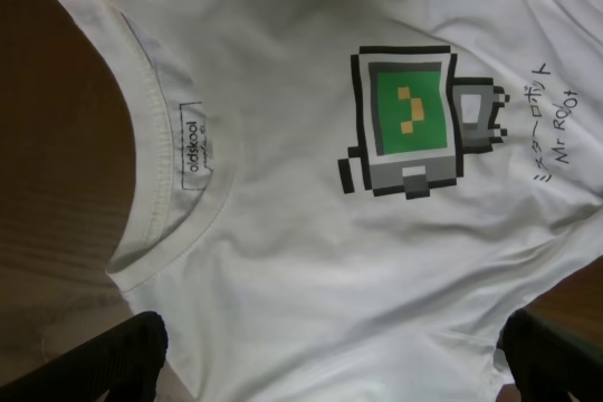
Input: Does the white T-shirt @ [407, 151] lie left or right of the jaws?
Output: right
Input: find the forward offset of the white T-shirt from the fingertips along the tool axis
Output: 7.7 inches
